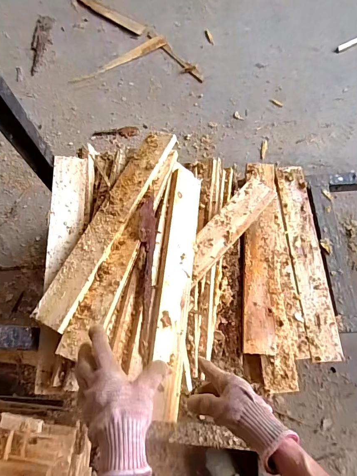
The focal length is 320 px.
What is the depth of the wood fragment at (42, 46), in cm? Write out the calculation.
Endpoints: (46, 15), (33, 75)
Real size ~ 26.7 cm
Apparent size = sqrt((46 - 33)**2 + (75 - 15)**2) = 61 px
Depth = focal length * real size / apparent size = 320 * 26.7 / 61 = 140.1 cm
